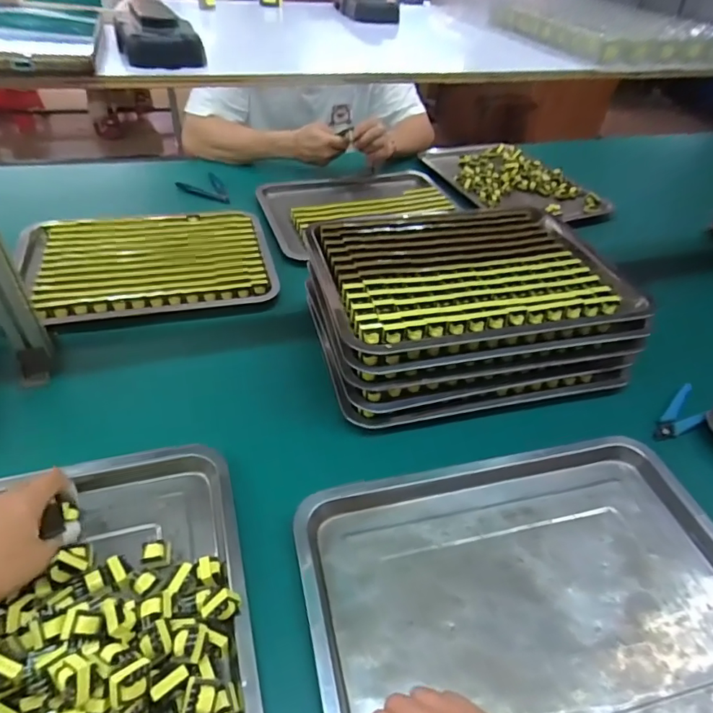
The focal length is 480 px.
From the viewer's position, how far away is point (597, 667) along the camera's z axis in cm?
38.2

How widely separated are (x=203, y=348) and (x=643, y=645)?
2.123 ft

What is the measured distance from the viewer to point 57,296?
69.1cm

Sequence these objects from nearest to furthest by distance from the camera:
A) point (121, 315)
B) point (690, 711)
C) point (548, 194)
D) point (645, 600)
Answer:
1. point (690, 711)
2. point (645, 600)
3. point (121, 315)
4. point (548, 194)

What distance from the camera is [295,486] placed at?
78.3 centimetres

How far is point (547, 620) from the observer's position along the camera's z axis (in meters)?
0.413

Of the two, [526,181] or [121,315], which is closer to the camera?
[121,315]

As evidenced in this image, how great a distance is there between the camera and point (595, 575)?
44.5 cm

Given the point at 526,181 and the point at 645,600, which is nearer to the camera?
the point at 645,600

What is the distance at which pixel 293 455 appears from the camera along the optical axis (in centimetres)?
79.1

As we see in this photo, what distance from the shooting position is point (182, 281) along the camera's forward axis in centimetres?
74.5

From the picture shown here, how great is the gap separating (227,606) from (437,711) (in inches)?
6.62

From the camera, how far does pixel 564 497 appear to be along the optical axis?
51.7cm

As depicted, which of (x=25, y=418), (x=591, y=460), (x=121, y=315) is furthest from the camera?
(x=121, y=315)

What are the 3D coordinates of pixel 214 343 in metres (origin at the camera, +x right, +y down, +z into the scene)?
(-0.223, -0.020, 0.762)

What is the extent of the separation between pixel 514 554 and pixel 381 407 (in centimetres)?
20.1

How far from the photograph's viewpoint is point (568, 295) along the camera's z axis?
588mm

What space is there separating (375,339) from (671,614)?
36.2cm

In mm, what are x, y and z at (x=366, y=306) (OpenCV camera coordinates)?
(12, -56, 545)

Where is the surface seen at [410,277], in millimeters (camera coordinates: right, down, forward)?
(67, -98, 598)

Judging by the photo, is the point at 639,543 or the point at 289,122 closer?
the point at 639,543

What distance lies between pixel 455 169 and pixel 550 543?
95.7 cm

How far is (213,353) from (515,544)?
20.44 inches
